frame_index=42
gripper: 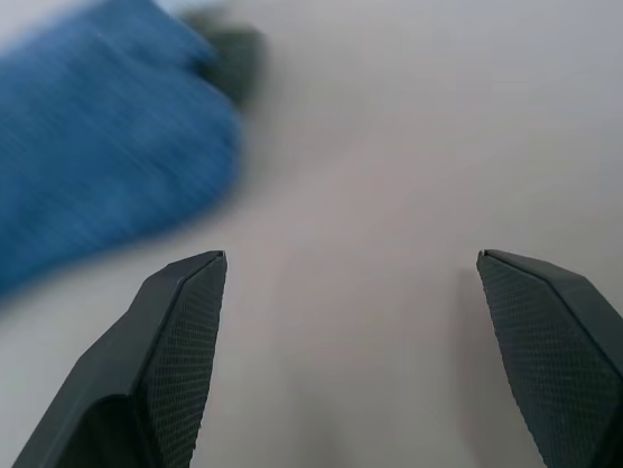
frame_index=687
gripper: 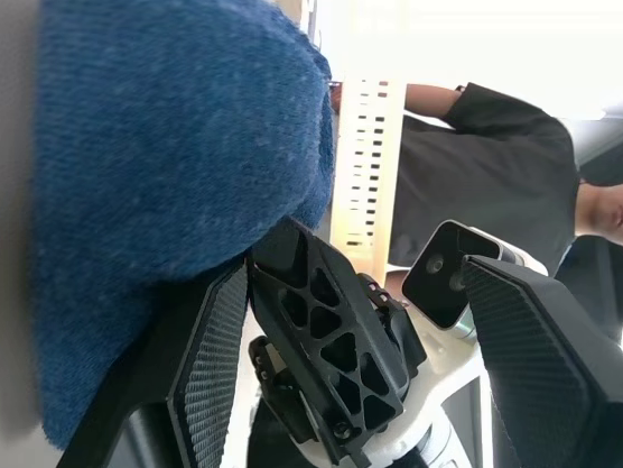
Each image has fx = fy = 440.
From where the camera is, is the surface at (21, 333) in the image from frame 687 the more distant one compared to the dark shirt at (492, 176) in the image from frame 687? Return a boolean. False
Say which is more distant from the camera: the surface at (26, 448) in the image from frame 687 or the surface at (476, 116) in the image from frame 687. The surface at (476, 116) in the image from frame 687.
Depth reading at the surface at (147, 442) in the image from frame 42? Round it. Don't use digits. Two inches.
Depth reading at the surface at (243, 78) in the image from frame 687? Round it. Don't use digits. Three inches.
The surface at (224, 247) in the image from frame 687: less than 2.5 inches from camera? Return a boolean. False
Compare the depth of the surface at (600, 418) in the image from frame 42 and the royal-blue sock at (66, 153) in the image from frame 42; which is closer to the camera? The surface at (600, 418) in the image from frame 42.
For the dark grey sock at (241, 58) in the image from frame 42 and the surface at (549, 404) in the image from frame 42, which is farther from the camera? The dark grey sock at (241, 58) in the image from frame 42.
